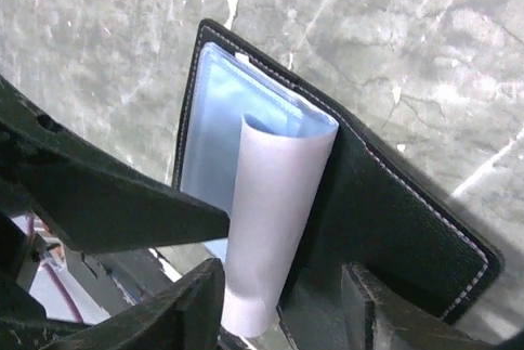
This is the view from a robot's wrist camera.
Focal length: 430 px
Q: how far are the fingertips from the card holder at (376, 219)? 35 mm
